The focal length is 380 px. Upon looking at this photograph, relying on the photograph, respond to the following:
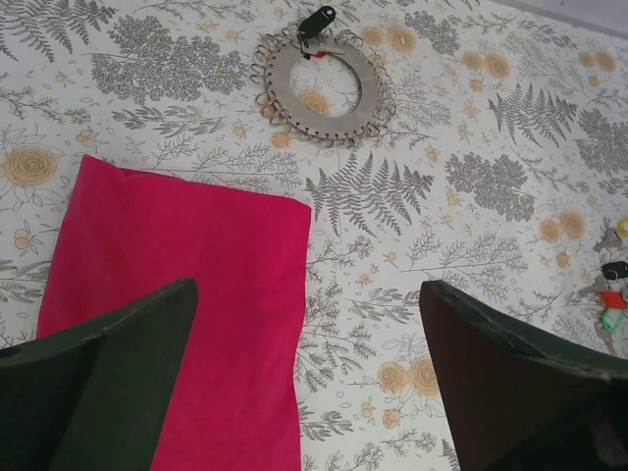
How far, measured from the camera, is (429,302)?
14.5 centimetres

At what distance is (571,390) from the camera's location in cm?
6.4

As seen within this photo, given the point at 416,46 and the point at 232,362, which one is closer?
the point at 232,362

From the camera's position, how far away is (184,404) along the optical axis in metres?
0.308

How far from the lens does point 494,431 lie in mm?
92

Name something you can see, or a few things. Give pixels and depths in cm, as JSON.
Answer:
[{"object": "dark clasp", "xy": [316, 20], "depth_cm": 43.5}]

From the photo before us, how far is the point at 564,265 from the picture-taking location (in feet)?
1.542

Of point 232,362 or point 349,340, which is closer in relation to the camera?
point 232,362

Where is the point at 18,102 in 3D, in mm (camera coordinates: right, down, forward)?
(-275, -127, 347)

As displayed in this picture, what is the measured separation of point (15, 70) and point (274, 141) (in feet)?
0.817

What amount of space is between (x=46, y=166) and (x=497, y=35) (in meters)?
0.587

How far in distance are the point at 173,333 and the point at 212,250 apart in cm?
22.6

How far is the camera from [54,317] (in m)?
0.303

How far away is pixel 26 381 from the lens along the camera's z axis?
6.2 cm

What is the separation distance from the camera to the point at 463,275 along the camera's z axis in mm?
428

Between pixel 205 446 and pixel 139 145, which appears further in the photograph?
pixel 139 145

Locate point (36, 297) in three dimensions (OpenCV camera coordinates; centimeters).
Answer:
(-23.3, 4.8, 31.4)

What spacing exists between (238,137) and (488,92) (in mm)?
342
